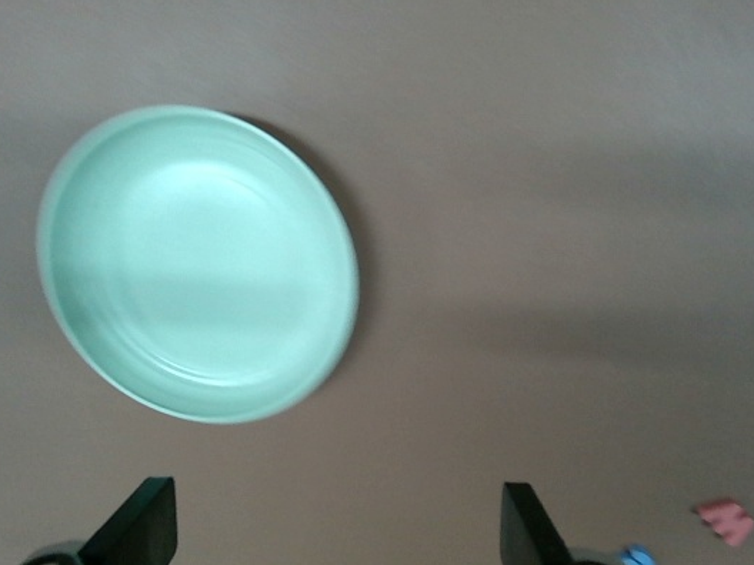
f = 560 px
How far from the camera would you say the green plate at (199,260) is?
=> The depth is 35.7 cm.
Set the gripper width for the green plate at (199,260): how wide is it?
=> It measures about 20.4 cm.
